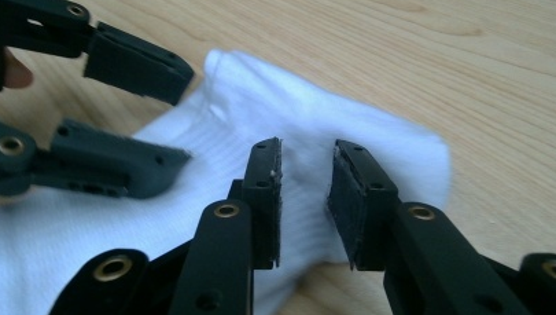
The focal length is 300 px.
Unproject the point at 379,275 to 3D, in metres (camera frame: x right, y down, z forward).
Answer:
(0.035, 0.041, 0.103)

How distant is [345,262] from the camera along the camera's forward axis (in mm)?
101

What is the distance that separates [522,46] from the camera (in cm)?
14.9

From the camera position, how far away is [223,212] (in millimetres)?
67

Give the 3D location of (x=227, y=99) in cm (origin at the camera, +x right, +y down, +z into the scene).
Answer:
(-1.8, -2.0, 10.4)

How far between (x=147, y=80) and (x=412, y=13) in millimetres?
147

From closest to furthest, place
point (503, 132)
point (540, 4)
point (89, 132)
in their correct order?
1. point (89, 132)
2. point (503, 132)
3. point (540, 4)

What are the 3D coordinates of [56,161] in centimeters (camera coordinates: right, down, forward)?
(-6.5, 0.1, 8.8)

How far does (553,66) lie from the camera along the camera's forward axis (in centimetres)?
14.0

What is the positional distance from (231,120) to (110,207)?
0.05 metres

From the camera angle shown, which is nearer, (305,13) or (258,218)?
(258,218)

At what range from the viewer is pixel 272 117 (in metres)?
0.10

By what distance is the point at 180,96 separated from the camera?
138 millimetres

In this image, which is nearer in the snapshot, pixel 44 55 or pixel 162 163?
pixel 162 163

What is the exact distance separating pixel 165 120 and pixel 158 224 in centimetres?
6.2

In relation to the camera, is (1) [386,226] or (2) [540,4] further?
(2) [540,4]

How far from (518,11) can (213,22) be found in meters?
0.17

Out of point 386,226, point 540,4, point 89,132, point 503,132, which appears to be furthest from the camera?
point 540,4

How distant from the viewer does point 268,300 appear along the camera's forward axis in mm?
91

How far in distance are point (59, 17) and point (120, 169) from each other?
2.42 inches

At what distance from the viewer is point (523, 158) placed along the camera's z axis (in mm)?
119

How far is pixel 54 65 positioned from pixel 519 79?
0.816ft

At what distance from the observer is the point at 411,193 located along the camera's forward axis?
8.8cm
